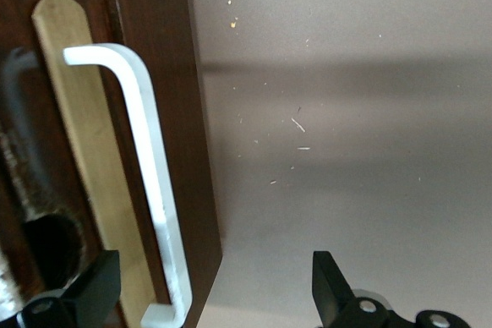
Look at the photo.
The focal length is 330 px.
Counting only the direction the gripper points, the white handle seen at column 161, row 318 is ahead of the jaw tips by 0.019 meters.
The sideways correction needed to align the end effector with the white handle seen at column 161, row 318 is 0.033 meters left.
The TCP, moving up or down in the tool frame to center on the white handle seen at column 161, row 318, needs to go 0.045 meters down.
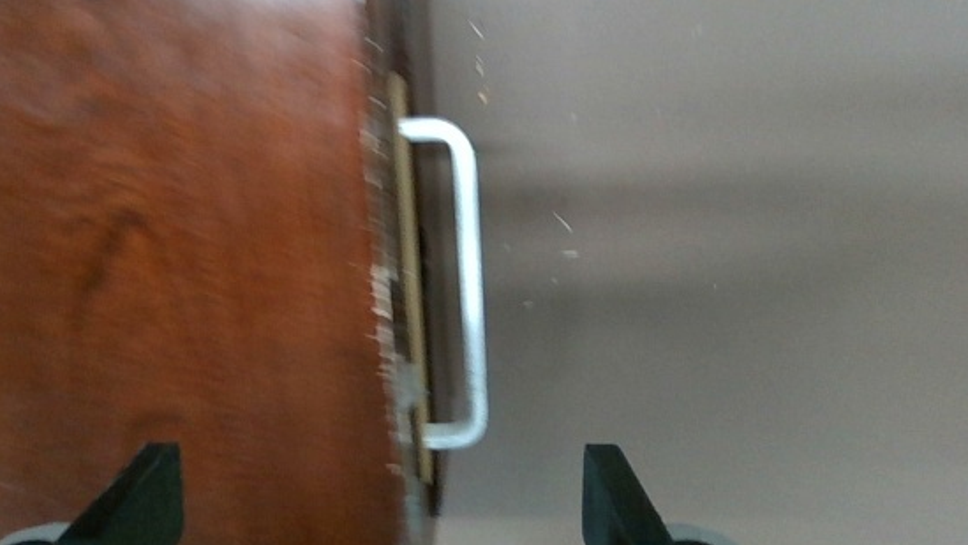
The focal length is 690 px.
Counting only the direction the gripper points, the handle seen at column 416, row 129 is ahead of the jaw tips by 0.151 meters.
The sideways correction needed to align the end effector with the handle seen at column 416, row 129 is 0.006 meters right.
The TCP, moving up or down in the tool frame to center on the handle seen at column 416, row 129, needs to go 0.082 meters up.
